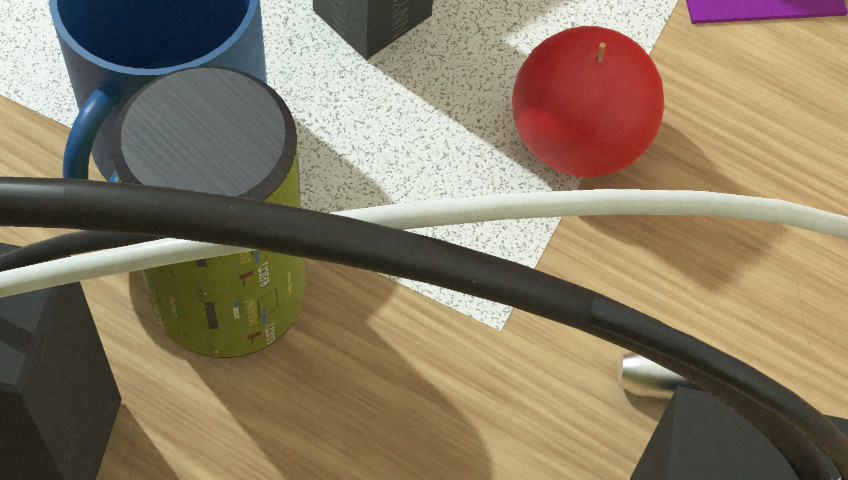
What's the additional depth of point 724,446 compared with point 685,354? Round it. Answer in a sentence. Relative to point 685,354, point 724,446 is further back by 17 centimetres.
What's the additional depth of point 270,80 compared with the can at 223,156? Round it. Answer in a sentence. Relative to the can at 223,156, point 270,80 is further back by 17 centimetres.
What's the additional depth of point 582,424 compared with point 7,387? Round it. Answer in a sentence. Relative to point 7,387, point 582,424 is further back by 14 centimetres.
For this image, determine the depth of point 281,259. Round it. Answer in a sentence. The estimated depth of point 281,259 from the camera is 53 centimetres.
